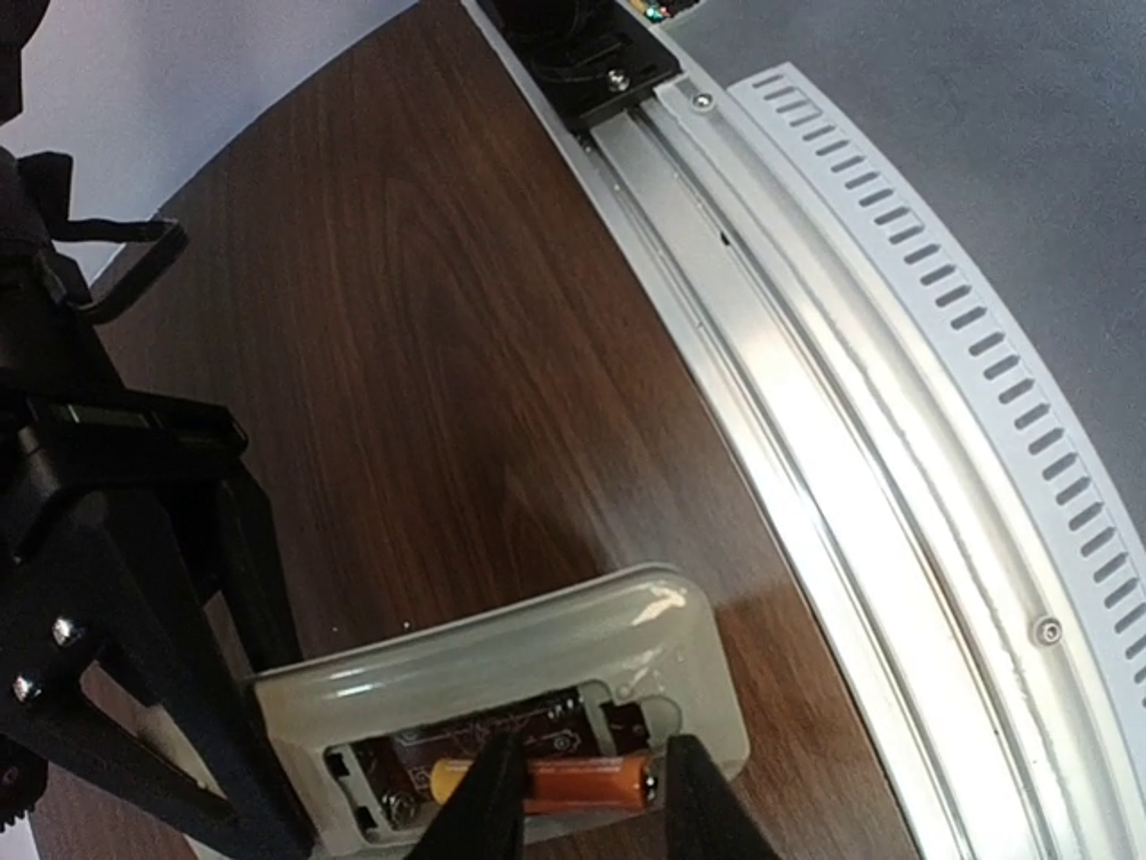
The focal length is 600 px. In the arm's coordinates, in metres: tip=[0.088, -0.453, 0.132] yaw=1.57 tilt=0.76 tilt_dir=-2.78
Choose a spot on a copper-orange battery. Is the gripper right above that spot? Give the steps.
Copper-orange battery: pixel (563, 783)
Where the gripper would land: (595, 760)
Error right in the picture ≈ -0.005 m
Error up in the picture ≈ -0.004 m
Picture right, in the arm's axes = (cos(yaw), sin(yaw)) = (cos(1.57), sin(1.57)) = (0.001, 1.000)
Picture up, in the arm's axes = (-sin(yaw), cos(yaw)) = (-1.000, 0.001)
Move = error right · picture right + error up · picture up = -0.005 · (0.001, 1.000) + (-0.004) · (-1.000, 0.001) = (0.004, -0.005) m
New position = tip + move = (0.088, -0.453) + (0.004, -0.005) = (0.092, -0.458) m
Length of the move = √(0.004² + (-0.005)²) = 0.006 m
Lined up (within 0.02 m)? 0.006 < 0.02, so yes
